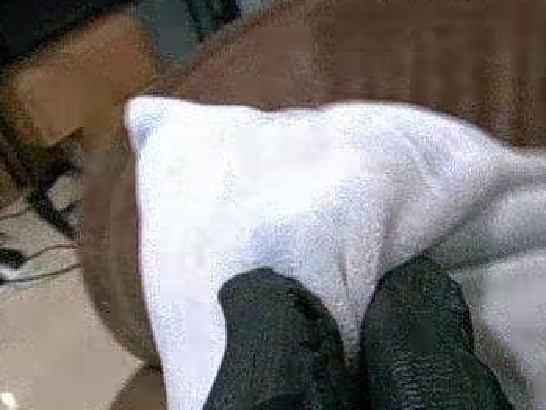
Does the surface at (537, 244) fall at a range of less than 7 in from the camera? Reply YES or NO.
YES
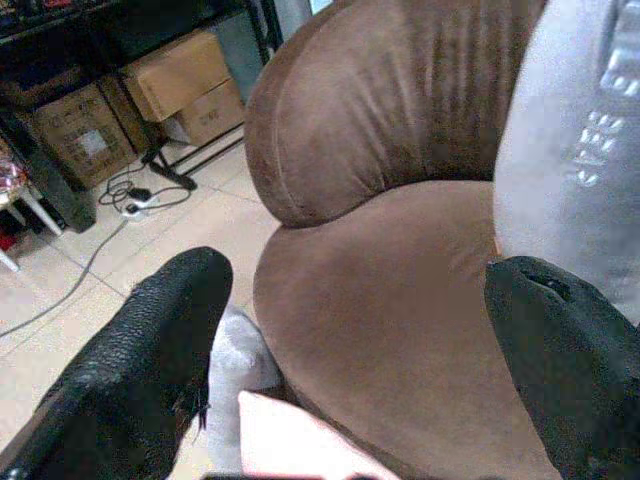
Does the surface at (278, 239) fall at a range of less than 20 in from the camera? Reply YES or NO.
NO
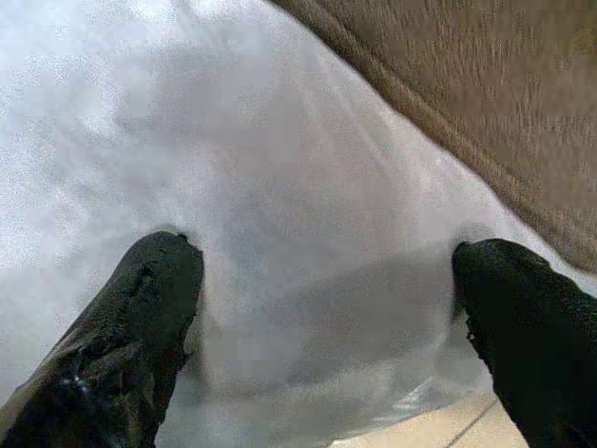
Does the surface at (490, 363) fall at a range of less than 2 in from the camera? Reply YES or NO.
NO
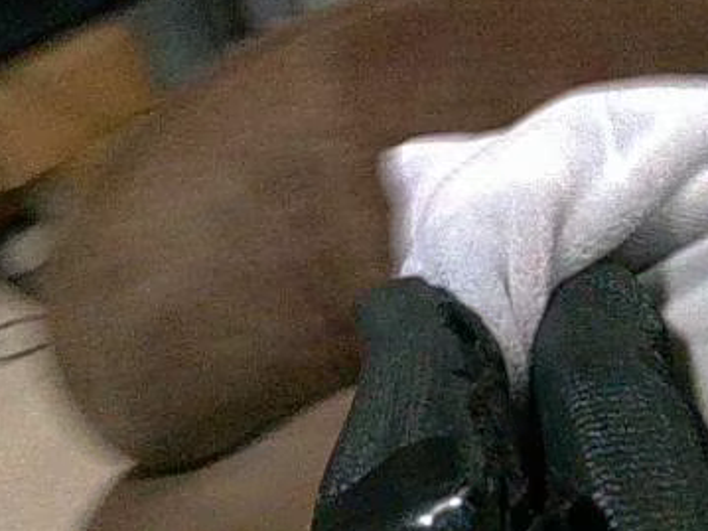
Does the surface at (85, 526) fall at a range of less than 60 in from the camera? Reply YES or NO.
YES
